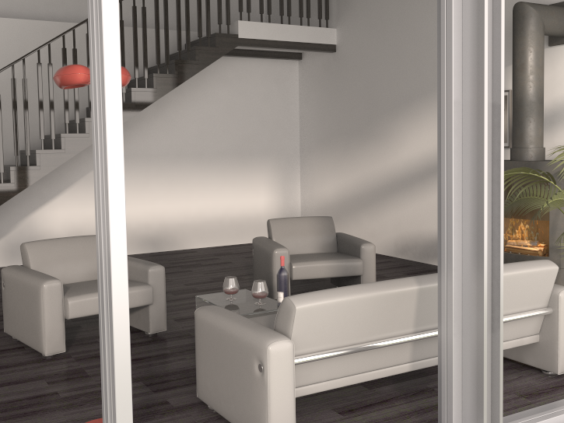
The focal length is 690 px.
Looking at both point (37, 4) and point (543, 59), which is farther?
point (37, 4)

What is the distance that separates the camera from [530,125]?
5958mm

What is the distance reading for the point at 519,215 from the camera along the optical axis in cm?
599

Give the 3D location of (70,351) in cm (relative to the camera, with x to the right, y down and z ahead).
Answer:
(-148, 97, 483)

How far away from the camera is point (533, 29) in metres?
5.88

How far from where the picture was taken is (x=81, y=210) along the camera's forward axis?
8.82m

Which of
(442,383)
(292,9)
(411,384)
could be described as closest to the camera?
(442,383)

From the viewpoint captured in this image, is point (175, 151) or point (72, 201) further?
point (175, 151)

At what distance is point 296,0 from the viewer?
10.2 meters

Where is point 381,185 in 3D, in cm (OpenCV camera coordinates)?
(126, -33, 875)

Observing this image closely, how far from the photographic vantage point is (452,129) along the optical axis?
2991 millimetres

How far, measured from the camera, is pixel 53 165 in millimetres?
7641

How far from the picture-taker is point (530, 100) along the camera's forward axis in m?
5.94

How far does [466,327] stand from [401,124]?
555cm

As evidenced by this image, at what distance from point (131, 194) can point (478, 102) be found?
6833mm

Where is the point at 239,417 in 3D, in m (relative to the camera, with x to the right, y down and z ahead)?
(-0.21, 0.99, 3.33)

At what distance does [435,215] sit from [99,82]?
623 cm

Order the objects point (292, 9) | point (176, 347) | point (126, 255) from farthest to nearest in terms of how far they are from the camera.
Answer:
point (292, 9) > point (176, 347) > point (126, 255)

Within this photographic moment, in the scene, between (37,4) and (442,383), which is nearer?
(442,383)

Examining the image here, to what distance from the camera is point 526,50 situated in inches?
233

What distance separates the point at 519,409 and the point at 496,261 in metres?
1.07

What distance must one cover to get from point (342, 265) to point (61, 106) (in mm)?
4575

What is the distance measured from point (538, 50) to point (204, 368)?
13.4 feet
